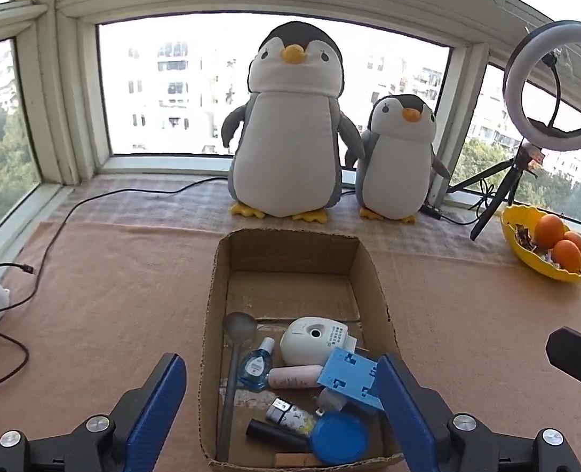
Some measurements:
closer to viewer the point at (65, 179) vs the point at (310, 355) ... The point at (310, 355).
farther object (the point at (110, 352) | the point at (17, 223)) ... The point at (17, 223).
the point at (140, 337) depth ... 318 mm.
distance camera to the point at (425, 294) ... 418 mm.
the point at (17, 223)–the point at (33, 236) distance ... 47 mm.
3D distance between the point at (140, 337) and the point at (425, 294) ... 364 mm.
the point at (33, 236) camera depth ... 420 mm.
